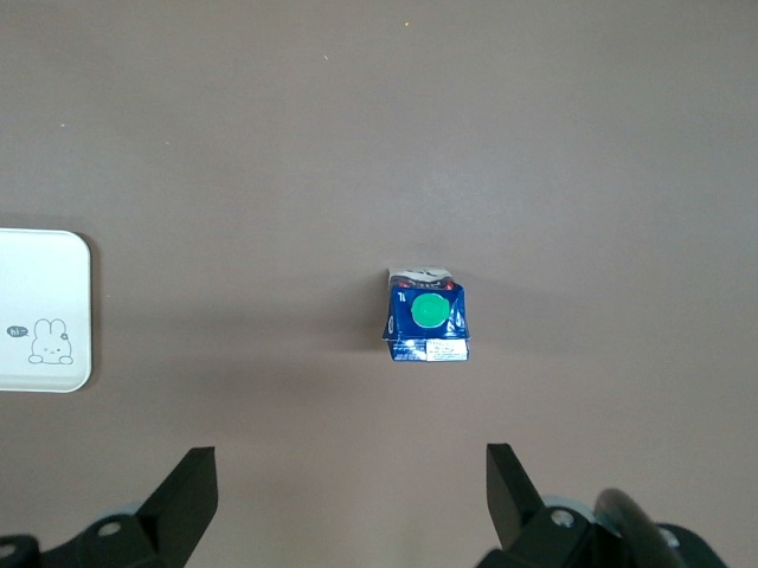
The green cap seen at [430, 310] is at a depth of 43.2 centimeters.
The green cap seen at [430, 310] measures 3.5 centimeters across.
